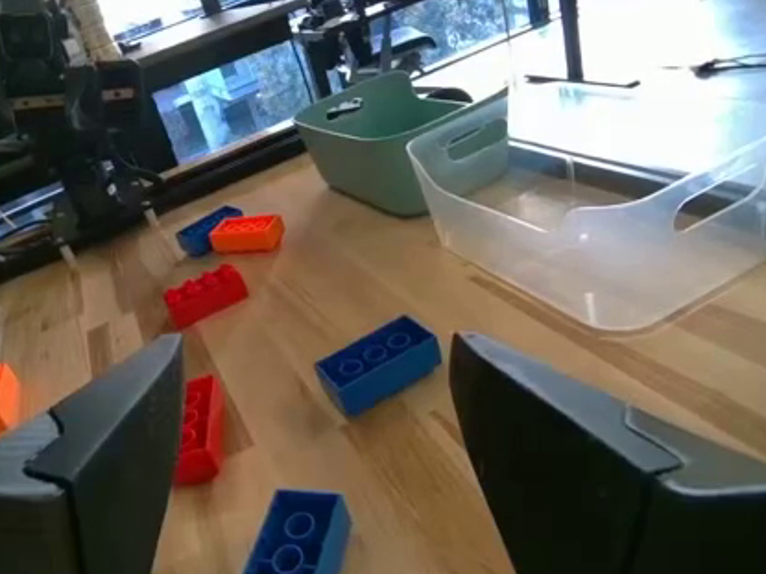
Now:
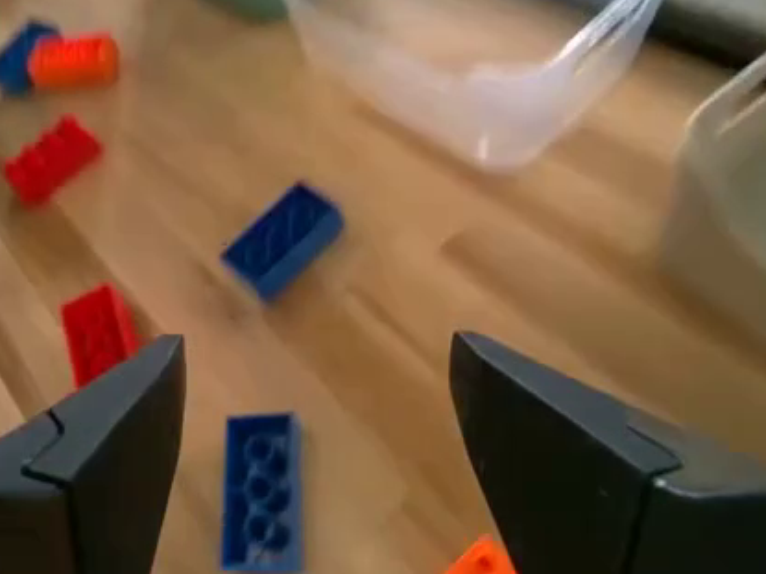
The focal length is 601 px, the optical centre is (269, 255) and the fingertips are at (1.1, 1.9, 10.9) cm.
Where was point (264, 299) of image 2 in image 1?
[349, 414]
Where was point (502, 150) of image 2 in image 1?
[614, 311]
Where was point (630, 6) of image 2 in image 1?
[737, 171]
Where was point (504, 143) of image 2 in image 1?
[614, 303]
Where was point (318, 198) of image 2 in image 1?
[418, 326]
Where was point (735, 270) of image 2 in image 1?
out of view
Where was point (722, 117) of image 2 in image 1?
out of view
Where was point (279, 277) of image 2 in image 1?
[366, 394]
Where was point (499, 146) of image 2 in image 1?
[608, 306]
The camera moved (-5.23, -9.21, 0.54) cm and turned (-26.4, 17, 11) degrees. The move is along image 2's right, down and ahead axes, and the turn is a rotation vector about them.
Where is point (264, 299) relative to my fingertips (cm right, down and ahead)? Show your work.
Same point in image 1: (349, 414)
Lens distortion: small
Corrected for the turn = (349, 414) rotated by (26.4, -17, -11) degrees = (169, 131)
Parallax in y = 131 - 299 = -168 px
Pixels from centre = 131 - 255 = -124 px
Depth = (focal length × move down - pixels from centre × move ahead) / parallax = (601 × (-9.21) - (-124) × 0.54) / (-168) = (-5535.21 - (-66.96)) / (-168) = -5468.25 / (-168) = 32.5 cm
Right of the camera = (x - centre x) × depth / focal length = (264 - 269) × 32.5 / 601 = -0.3 cm
Down from the camera = (y - centre y) × depth / focal length = (299 - 255) × 32.5 / 601 = 2.4 cm
From the fingertips = (right, down, depth) - fingertips = (-0.3, 2.4, 32.5) - (1.1, 1.9, 10.9) = (-1.4, 0.5, 21.6) cm
Is that point where the fingertips would close? no
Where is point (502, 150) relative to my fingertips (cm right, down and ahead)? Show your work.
Same point in image 1: (614, 311)
Lens distortion: small
Corrected for the turn = (614, 311) rotated by (26.4, -17, -11) degrees = (401, -17)
Parallax in y = -17 - 150 = -167 px
Pixels from centre = -17 - 255 = -272 px
Depth = (focal length × move down - pixels from centre × move ahead) / parallax = (601 × (-9.21) - (-272) × 0.54) / (-167) = (-5535.21 - (-146.88)) / (-167) = -5388.33 / (-167) = 32.3 cm
Right of the camera = (x - centre x) × depth / focal length = (502 - 269) × 32.3 / 601 = 12.5 cm
Down from the camera = (y - centre y) × depth / focal length = (150 - 255) × 32.3 / 601 = -5.6 cm
From the fingertips = (right, down, depth) - fingertips = (12.5, -5.6, 32.3) - (1.1, 1.9, 10.9) = (11.4, -7.5, 21.4) cm
Is that point where the fingertips would close? no
